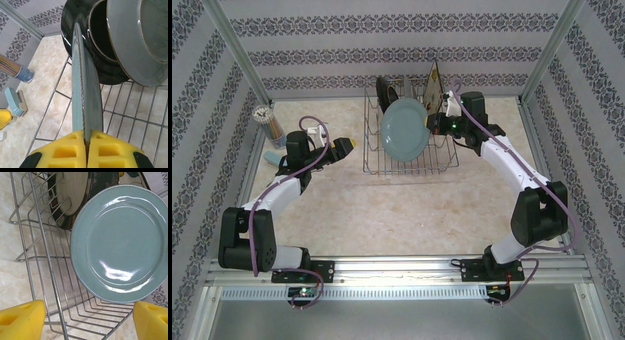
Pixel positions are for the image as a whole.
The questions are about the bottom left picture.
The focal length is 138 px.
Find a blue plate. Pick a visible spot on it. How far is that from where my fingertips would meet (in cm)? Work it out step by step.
Where the fingertips would meet: pixel (89, 307), depth ~ 9.4 cm
Blue plate: pixel (124, 243), depth ~ 26.2 cm
Forward = object depth - fingertip depth = 26.2 - 9.4 = 16.8 cm
Right of the fingertips ~ 6.7 cm
Down from the fingertips ~ -5.9 cm
Distance = sqrt(forward**2 + right**2 + down**2) = sqrt(16.8**2 + 6.7**2 + (-5.9)**2) = 19.0 cm
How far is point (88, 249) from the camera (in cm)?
24.6
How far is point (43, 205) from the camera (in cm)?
37.0
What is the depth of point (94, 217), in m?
0.238
